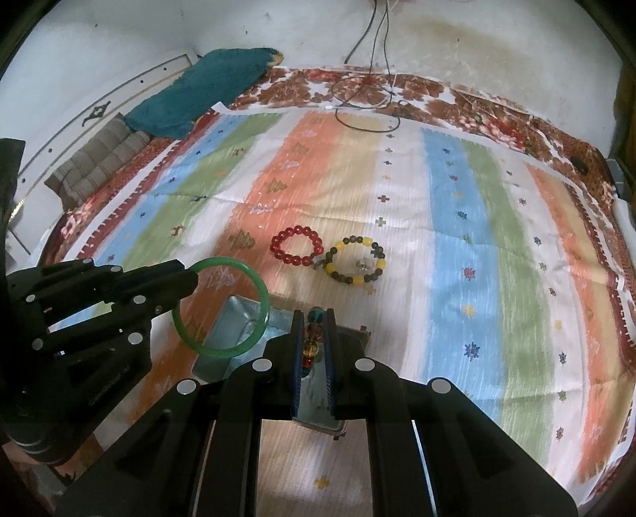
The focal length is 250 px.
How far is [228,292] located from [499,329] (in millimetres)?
357

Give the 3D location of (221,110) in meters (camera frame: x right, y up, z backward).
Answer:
(-0.315, 0.494, -0.654)

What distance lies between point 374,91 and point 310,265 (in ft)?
2.296

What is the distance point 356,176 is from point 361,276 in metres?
0.208

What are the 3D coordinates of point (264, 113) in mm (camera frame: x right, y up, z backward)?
(-156, 439, -626)

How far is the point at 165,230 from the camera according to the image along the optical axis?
14.68 inches

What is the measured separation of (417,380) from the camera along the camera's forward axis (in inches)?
8.77

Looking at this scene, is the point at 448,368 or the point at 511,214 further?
the point at 511,214

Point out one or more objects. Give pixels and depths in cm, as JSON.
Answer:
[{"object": "tray", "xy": [235, 322], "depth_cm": 23.8}]

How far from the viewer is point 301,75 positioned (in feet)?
2.464

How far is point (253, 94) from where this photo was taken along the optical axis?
71.7 centimetres

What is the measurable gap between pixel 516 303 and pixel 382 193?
0.282 metres

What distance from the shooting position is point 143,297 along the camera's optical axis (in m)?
0.099

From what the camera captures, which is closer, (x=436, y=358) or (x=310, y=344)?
(x=310, y=344)

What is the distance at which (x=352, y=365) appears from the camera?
8.0 centimetres

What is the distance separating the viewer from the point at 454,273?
0.978 ft

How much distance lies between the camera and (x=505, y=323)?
0.248m

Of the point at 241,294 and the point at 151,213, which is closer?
the point at 241,294
